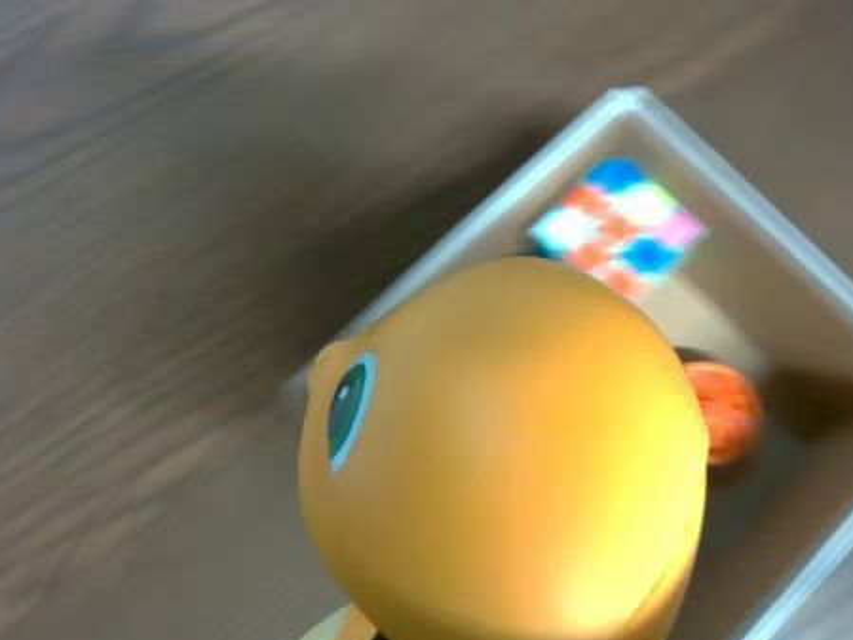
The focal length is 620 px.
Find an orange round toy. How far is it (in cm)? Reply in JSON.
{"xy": [726, 395], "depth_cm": 30.8}
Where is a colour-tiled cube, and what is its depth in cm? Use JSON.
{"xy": [622, 230], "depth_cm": 29.2}
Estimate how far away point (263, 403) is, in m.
0.333
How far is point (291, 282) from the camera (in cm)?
34.7
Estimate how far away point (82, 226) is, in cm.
35.1
